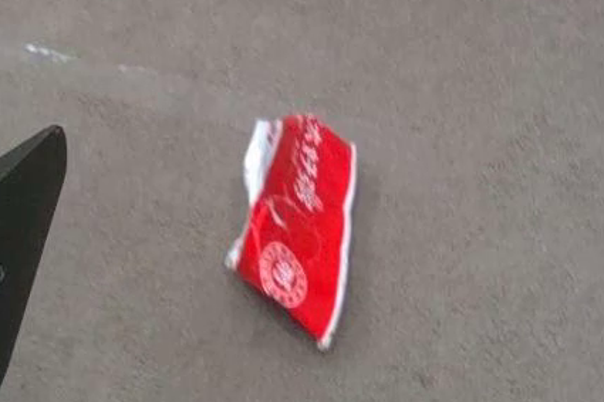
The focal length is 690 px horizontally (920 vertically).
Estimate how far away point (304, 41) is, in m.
0.75
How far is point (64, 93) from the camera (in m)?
0.67
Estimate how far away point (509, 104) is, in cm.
71.7
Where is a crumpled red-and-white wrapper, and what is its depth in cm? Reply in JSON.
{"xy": [296, 225], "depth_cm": 53.9}
